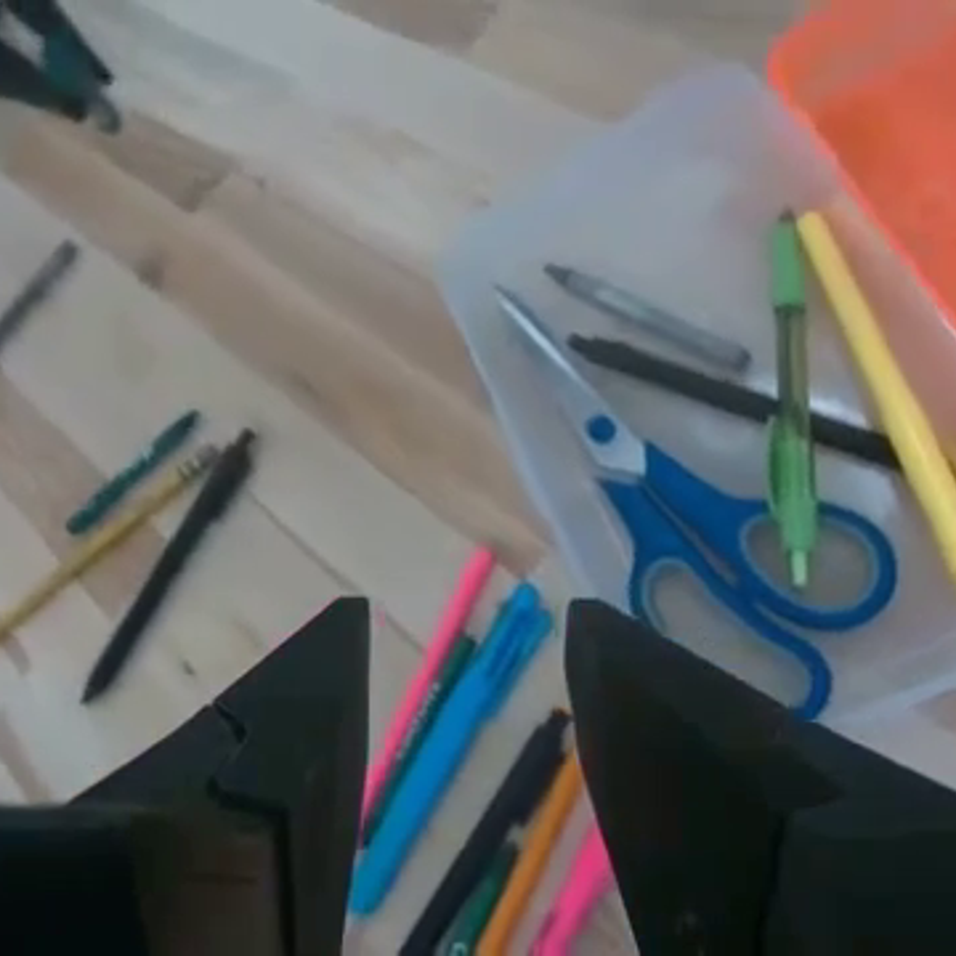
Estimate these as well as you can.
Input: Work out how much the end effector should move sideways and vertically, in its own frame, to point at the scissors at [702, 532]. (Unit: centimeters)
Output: Move the gripper 9.5 cm right and 6.1 cm down.
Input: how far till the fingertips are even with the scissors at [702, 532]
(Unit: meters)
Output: About 0.170 m.
